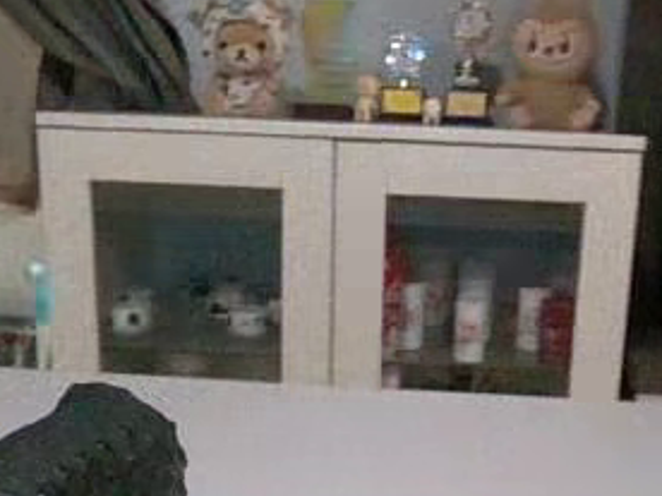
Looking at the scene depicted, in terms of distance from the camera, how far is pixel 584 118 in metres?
1.387

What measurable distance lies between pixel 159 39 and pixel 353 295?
0.571 metres

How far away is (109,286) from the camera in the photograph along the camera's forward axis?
1210 millimetres

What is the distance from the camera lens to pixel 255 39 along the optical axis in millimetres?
1411

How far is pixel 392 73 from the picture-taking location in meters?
1.429

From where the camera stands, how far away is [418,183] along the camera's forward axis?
114.1 cm

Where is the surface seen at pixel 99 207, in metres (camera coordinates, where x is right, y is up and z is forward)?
(-0.275, 0.045, 1.198)

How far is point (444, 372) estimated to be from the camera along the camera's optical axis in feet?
3.874

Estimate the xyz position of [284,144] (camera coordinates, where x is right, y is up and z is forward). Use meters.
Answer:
(-0.055, 0.116, 1.154)

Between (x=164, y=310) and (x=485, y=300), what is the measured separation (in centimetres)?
39.0

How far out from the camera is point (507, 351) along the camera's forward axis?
117.5 cm

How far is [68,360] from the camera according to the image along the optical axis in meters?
1.222

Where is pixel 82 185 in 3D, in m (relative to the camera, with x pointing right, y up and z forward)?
(-0.292, 0.070, 1.189)

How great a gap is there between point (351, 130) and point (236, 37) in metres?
0.342

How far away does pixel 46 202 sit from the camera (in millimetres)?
1200

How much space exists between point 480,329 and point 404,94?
398mm
